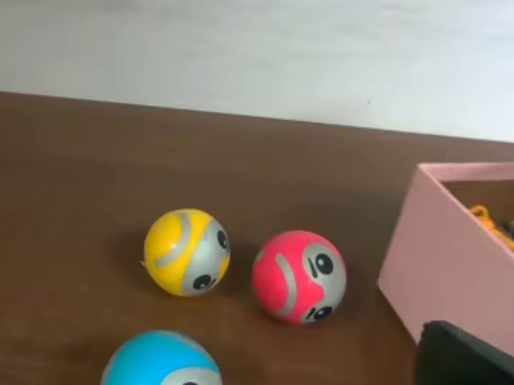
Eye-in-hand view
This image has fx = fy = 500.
1. How far must the end effector move forward until its tips are level with the blue ball near x=160, y=381? Tell me briefly.
That'd be 8.6 cm.
2. What is the forward (approach-axis) distance from the jaw tips to the yellow ball near x=187, y=243? Tell me briefly.
About 19.7 cm along the axis.
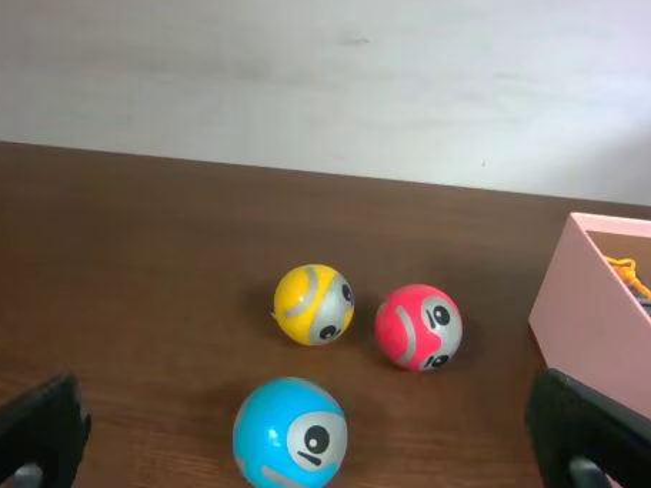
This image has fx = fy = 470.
3. How far must the end effector move forward until its tips are level with the blue ball near x=289, y=424? Tell me briefly.
That'd be 8.7 cm.
4. What is the forward (approach-axis) distance from the jaw tips to the yellow ball near x=314, y=296? Tell me briefly.
About 19.8 cm along the axis.
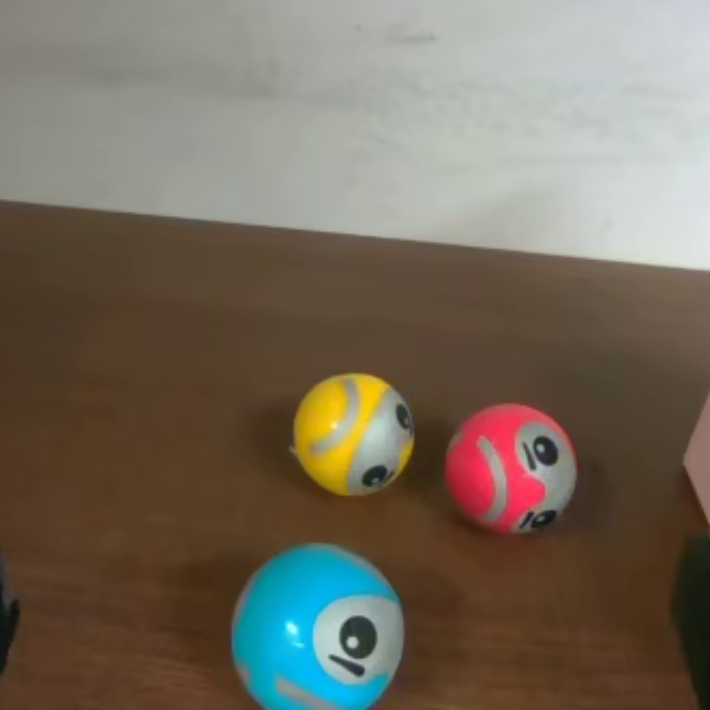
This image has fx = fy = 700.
5. How far must the end effector move forward until its tips are level with the blue ball near x=316, y=614? Tell me briefly.
That'd be 8.7 cm.
6. What is the forward (approach-axis) distance from the jaw tips to the yellow ball near x=355, y=421? Tell me briefly.
About 19.8 cm along the axis.
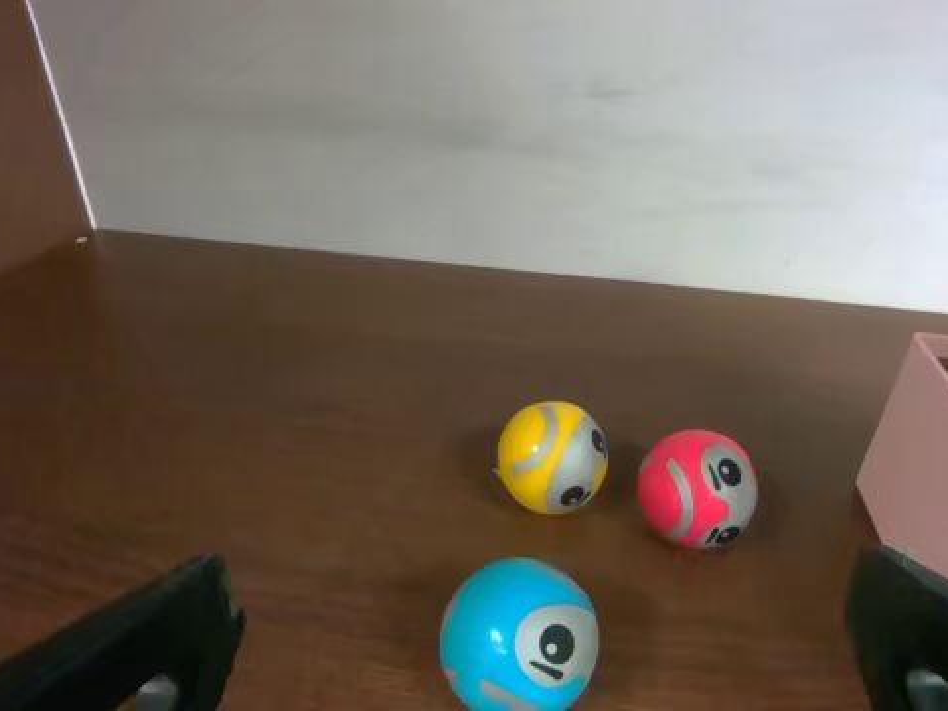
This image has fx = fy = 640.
7. How far must the end effector move forward until its tips are level with the blue ball near x=518, y=623? Tell me briefly.
That'd be 8.7 cm.
8. What is the forward (approach-axis) distance from the jaw tips to the yellow ball near x=553, y=445? Tell me briefly.
About 19.8 cm along the axis.
